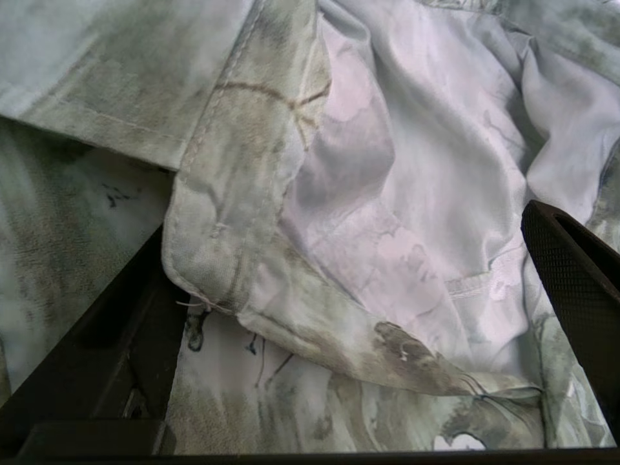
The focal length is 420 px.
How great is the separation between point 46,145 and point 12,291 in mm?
36

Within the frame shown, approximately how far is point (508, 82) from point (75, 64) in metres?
0.226

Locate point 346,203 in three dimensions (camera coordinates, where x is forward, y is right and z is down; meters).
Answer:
(0.164, 0.014, -0.011)

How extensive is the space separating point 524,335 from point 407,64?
0.514 ft

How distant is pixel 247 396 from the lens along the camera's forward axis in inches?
5.41

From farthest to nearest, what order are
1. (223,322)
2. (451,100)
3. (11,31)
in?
(451,100)
(223,322)
(11,31)

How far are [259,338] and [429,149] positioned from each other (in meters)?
0.124

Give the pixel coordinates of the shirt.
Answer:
(363, 193)

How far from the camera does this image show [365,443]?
162 mm

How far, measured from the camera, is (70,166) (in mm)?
107

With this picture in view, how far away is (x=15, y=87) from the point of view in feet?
0.307

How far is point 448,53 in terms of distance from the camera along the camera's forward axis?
0.715 feet

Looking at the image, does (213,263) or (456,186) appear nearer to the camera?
(213,263)

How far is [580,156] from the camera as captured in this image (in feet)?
0.781

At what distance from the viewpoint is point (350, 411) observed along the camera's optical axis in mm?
161

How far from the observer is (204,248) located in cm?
10.2

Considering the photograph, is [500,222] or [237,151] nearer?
[237,151]

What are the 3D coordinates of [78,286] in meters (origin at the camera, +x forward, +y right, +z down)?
(0.107, -0.058, 0.014)
